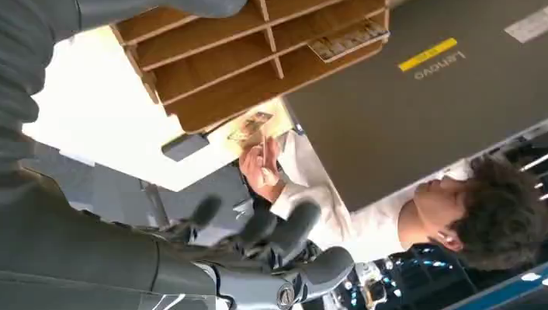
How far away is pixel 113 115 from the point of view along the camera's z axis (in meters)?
0.432

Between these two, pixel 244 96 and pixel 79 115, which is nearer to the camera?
pixel 244 96

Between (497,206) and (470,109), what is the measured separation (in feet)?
1.466

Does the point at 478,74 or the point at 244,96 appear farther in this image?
the point at 478,74

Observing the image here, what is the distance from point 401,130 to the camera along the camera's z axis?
375mm

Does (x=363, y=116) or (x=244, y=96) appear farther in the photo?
(x=363, y=116)

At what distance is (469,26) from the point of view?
0.422 metres

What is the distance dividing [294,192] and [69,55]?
0.663 m

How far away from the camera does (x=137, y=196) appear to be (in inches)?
61.93

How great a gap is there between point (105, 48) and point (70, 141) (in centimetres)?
16.6

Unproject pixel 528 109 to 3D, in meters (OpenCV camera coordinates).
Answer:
(0.256, -0.046, 0.344)

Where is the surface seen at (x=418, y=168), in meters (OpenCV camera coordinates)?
(0.148, 0.014, 0.347)

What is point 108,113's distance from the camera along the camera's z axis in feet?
1.387

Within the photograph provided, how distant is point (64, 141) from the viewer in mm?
429

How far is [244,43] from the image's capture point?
0.897ft

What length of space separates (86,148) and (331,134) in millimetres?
341

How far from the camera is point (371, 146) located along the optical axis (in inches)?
14.82

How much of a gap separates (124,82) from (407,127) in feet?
1.070

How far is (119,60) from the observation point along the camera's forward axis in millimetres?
358

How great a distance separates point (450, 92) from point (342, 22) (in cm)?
18.1

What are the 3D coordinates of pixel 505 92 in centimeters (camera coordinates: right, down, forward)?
(24.4, -6.5, 36.1)
